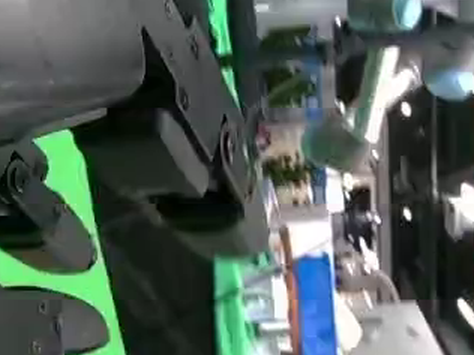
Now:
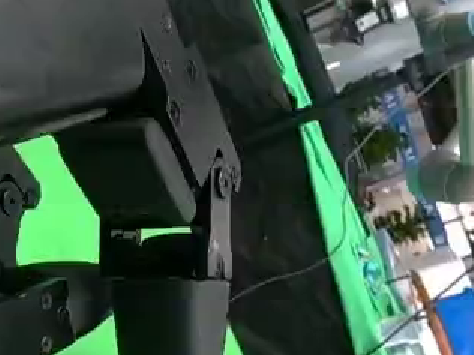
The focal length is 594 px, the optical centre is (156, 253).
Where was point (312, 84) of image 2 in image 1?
[236, 29]
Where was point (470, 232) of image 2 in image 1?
[346, 190]
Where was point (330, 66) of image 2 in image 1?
[258, 8]
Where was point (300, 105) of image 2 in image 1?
[219, 50]
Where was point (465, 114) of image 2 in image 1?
[367, 92]
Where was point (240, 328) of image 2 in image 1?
[114, 253]
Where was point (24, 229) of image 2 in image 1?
out of view
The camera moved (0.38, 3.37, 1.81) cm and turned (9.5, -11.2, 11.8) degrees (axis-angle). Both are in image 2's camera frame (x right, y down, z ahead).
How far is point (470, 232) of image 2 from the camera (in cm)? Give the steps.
Match in image 1: (346, 190)
Lens distortion: small
Without the rotation = (346, 190) rotated by (-9.5, 11.2, -11.8) degrees = (473, 234)
Parallax in x = 473 - 470 = 3 px, too small to triangulate
Estimated depth: about 577.3 cm
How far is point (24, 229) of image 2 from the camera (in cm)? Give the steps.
Match in image 1: out of view, so can't triangulate
Estimated depth: about 30.8 cm
